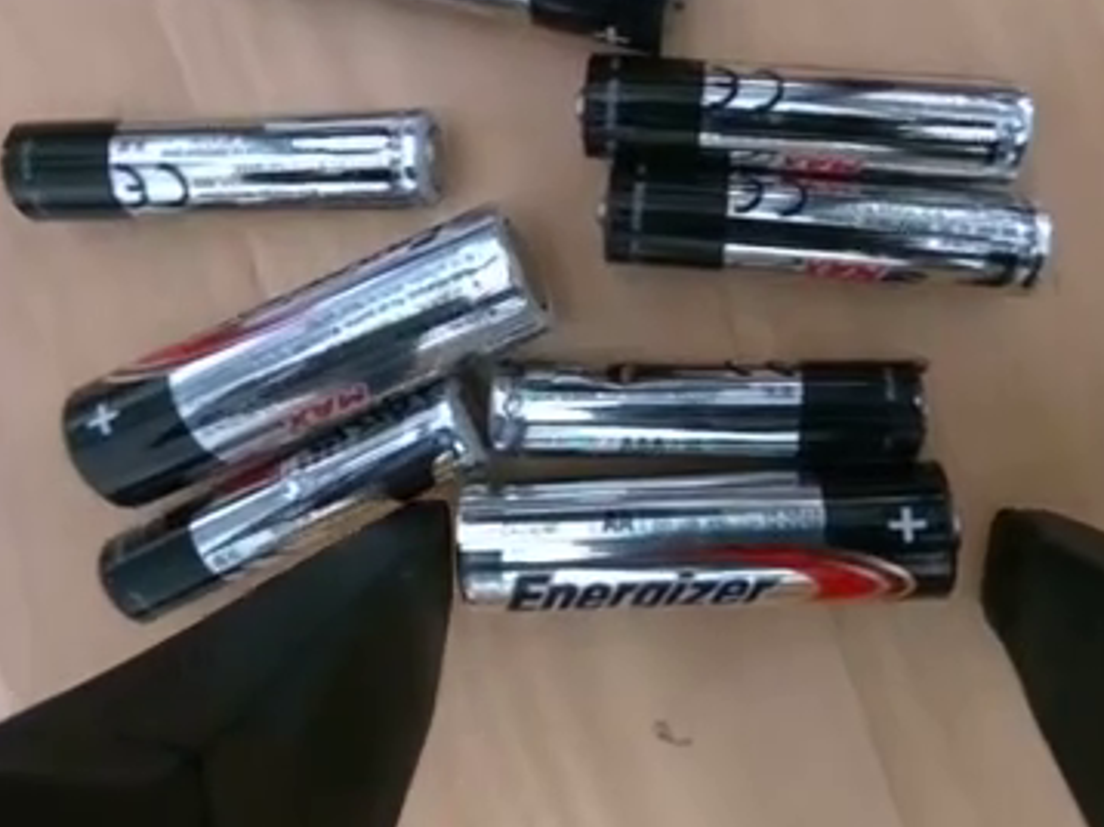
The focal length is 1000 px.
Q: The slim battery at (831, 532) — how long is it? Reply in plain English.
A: Judging from the image, the slim battery at (831, 532) is about 1.9 inches long.
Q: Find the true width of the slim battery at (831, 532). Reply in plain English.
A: The slim battery at (831, 532) measures 0.5 inches across.
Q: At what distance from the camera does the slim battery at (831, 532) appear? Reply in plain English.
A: By my estimate, the slim battery at (831, 532) is 3.8 inches from the camera.
